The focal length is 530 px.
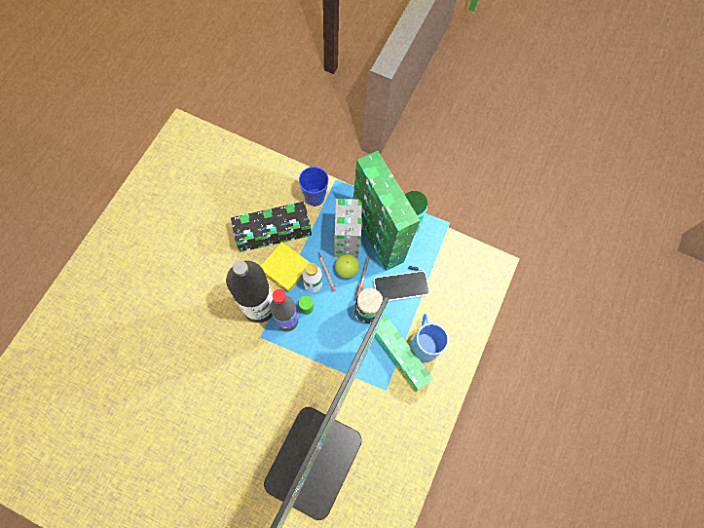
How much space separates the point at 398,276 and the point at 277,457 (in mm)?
553

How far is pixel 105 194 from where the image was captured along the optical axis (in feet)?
7.57

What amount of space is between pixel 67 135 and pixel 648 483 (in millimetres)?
2836

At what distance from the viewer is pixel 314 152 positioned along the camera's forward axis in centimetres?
241.9

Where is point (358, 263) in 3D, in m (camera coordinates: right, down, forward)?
(0.018, -0.001, 1.394)

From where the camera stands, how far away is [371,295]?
1290 millimetres

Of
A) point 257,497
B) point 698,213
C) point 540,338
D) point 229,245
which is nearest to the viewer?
point 257,497

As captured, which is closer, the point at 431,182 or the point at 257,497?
the point at 257,497

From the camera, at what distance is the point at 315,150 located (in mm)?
2423

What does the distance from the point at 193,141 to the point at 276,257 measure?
457 mm

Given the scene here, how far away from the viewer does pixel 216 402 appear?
1297 millimetres

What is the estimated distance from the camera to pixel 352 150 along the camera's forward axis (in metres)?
2.43

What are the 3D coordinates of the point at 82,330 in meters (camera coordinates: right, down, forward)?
(-0.697, 0.172, 1.345)

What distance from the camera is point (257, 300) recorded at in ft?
3.91

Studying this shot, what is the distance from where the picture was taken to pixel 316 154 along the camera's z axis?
2416 mm

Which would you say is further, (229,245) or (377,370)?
(229,245)

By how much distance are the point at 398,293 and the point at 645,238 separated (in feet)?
4.93
